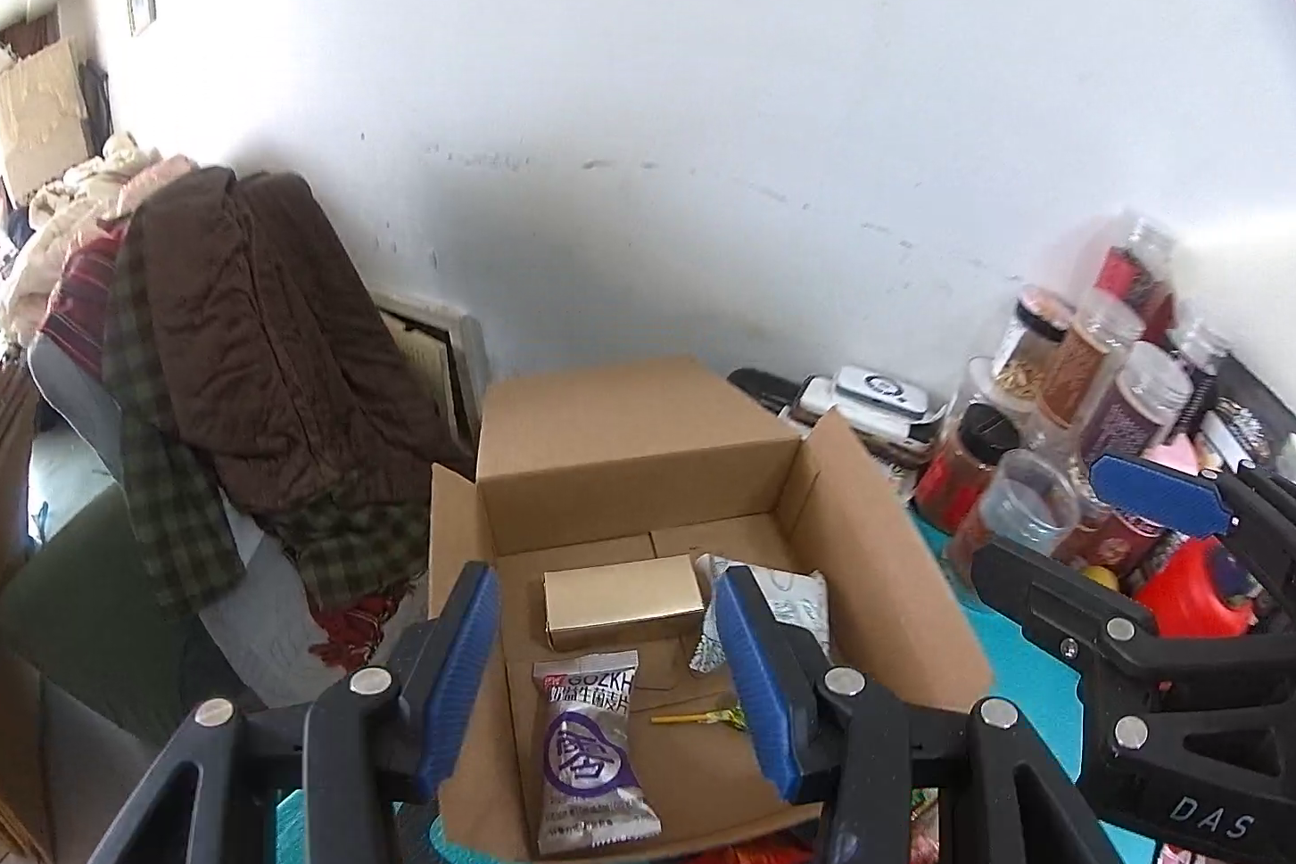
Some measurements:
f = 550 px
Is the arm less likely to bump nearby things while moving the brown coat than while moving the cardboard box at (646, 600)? no
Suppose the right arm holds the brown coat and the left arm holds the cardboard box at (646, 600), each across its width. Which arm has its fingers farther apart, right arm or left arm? right arm
